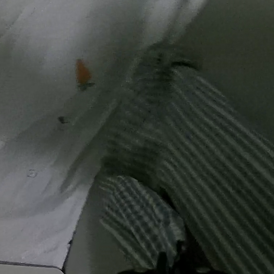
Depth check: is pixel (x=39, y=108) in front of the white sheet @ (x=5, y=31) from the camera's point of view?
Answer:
No.
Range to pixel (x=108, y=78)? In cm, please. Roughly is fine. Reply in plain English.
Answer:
It's roughly 54 cm from the lens.
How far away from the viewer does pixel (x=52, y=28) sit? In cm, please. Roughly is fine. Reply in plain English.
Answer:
Its depth is about 45 cm.
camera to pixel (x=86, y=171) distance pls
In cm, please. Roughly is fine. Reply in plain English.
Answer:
That's 68 cm.
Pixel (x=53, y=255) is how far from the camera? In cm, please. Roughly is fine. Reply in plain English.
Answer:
84 cm from the camera.
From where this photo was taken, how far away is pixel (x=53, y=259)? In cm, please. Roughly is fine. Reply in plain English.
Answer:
Estimated at 85 cm.
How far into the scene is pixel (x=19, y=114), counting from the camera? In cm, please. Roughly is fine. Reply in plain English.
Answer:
I'd say 54 cm.
